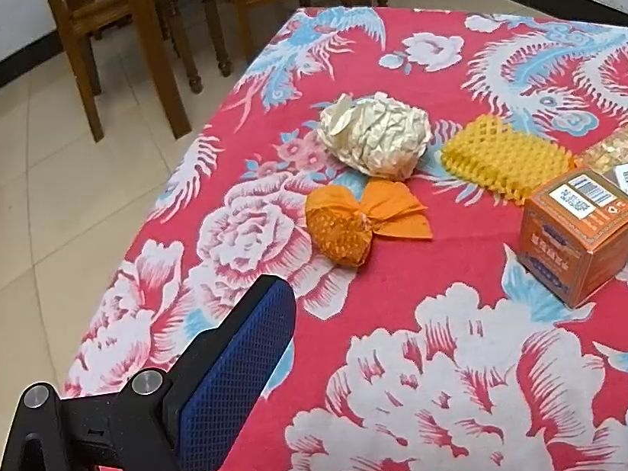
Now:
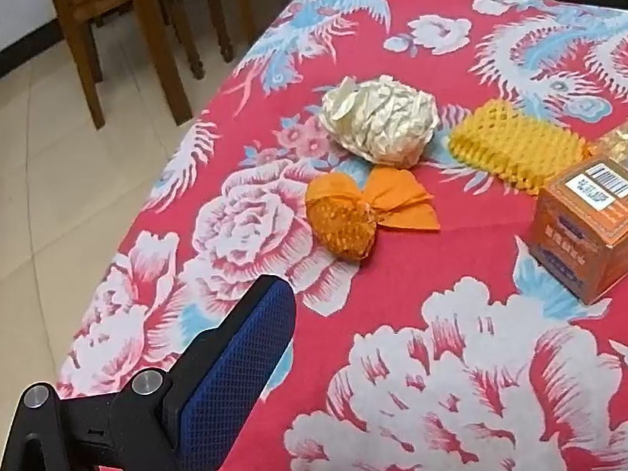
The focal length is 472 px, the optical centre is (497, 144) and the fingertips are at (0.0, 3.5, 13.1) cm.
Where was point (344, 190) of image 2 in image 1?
[342, 201]
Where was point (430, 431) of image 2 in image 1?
[424, 427]
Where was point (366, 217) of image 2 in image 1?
[363, 226]
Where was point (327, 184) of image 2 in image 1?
[325, 196]
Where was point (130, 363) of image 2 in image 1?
[137, 365]
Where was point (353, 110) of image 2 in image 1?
[350, 126]
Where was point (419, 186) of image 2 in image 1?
[413, 197]
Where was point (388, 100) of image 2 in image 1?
[383, 116]
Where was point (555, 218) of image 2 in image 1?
[540, 227]
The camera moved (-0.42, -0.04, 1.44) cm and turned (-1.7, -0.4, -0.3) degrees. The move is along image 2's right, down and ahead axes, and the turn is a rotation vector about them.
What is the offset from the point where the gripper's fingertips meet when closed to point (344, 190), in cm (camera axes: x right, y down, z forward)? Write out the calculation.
Match in image 1: (342, 201)
Lens distortion: small
Corrected for the turn = (342, 201) rotated by (1.7, 0.4, 0.3) degrees = (346, 186)
Shift in y = 186 - 190 = -4 px, too small to triangulate
Estimated depth ≈ 23.8 cm
Right of the camera ≈ -8.0 cm
Down from the camera ≈ 2.5 cm
Offset = (right, down, depth) - fingertips = (-8.0, 2.5, 23.8) - (0.0, 3.5, 13.1) = (-8.0, -1.0, 10.7) cm
Between the fingers? no
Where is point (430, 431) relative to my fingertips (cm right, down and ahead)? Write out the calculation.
Match in image 1: (424, 427)
Lens distortion: noticeable, but triangulation still works here
Corrected for the turn = (424, 427) rotated by (1.7, 0.4, 0.3) degrees = (427, 408)
Shift in y = 408 - 431 = -23 px
Pixels from centre = 408 - 144 = 264 px
Depth = (focal length × move down - pixels from centre × move ahead) / shift = (472 × (-0.04) - 264 × 1.44) / (-23) = (-18.88 - 380.16) / (-23) = -399.04 / (-23) = 17.3 cm
Right of the camera ≈ -2.8 cm
Down from the camera ≈ 12.3 cm
Offset = (right, down, depth) - fingertips = (-2.8, 12.3, 17.3) - (0.0, 3.5, 13.1) = (-2.8, 8.8, 4.2) cm
Between the fingers? no
